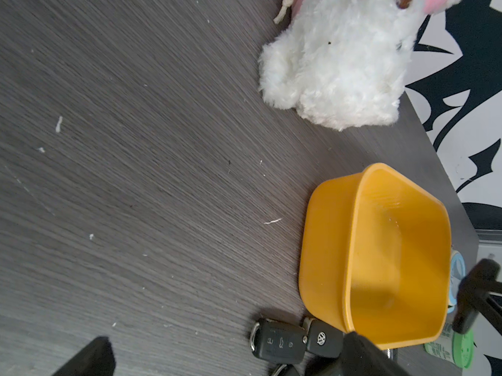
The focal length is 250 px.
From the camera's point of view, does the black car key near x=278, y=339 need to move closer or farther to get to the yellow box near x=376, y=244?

Farther

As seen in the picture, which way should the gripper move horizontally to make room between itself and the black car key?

Left

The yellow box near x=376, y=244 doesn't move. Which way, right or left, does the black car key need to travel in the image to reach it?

Right

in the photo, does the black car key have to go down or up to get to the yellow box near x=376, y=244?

Up

